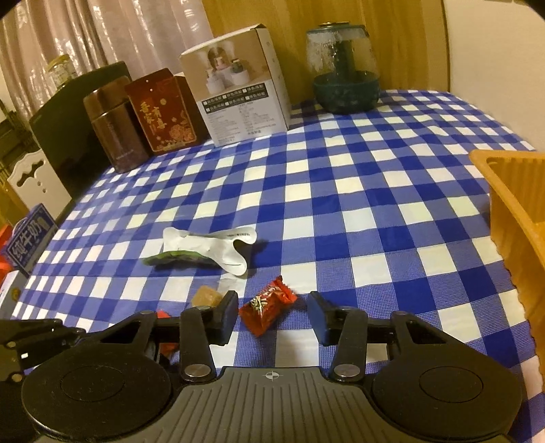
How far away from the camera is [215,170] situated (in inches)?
13.92

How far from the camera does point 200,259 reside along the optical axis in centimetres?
21.7

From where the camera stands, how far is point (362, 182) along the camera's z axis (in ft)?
0.825

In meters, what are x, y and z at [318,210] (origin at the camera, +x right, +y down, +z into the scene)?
(0.045, -0.024, 0.237)

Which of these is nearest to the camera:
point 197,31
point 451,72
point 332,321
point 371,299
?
point 332,321

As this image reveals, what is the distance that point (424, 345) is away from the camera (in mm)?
61

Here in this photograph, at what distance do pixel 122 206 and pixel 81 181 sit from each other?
0.586m

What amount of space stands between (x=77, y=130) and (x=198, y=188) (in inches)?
24.94

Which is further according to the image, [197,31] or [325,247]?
[197,31]

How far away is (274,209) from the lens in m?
0.256

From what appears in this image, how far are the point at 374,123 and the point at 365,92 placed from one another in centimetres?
6.8

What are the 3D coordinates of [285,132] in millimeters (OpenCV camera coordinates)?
(25, -165, 386)

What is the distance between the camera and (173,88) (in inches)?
14.68

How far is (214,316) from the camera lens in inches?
3.88

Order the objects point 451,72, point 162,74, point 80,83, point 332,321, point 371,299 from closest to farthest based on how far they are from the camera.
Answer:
point 332,321 < point 371,299 < point 162,74 < point 451,72 < point 80,83

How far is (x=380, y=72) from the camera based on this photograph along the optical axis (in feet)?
1.390

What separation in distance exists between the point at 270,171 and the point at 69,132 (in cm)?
74.0

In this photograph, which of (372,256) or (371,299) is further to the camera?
(372,256)

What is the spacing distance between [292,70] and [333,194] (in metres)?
0.346

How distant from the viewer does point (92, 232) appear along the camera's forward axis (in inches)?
12.88

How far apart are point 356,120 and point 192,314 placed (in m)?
0.386

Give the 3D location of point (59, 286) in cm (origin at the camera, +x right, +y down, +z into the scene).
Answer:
(-28.8, 6.9, 25.5)
